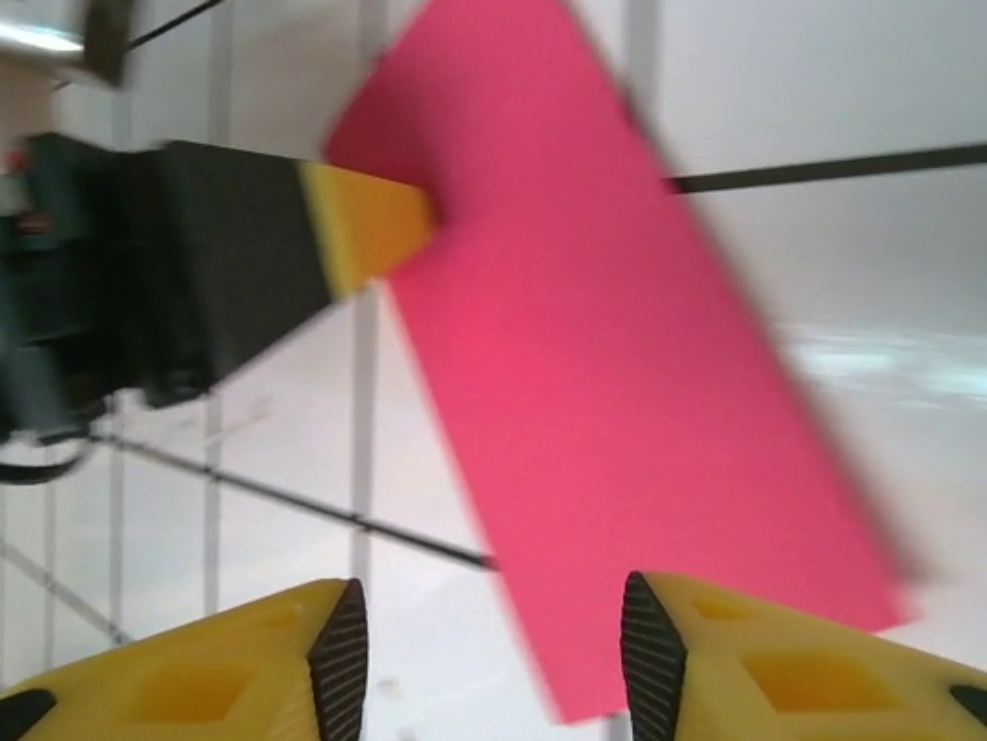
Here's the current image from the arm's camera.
Taken left-right from the claw, the pink paper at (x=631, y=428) is located 3.4 cm right.
Measured along the approach axis, the fingertips are short of the pink paper by 8.1 cm.
